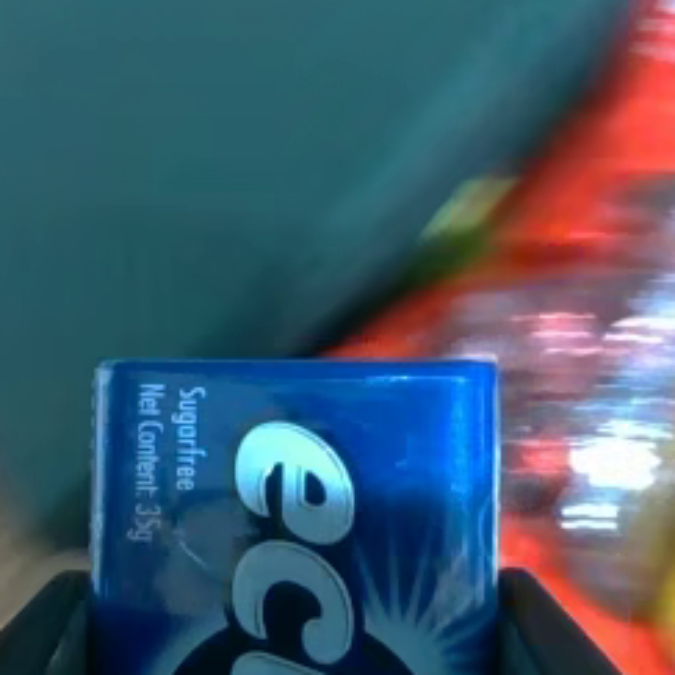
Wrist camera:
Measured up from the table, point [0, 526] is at zero centimetres.
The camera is twenty-three centimetres above the table.
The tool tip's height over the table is thirteen centimetres.
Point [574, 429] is six centimetres above the table.
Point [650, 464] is six centimetres above the table.
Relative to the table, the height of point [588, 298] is six centimetres.
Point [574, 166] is six centimetres above the table.
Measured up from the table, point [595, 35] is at six centimetres.
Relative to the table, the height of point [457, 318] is six centimetres.
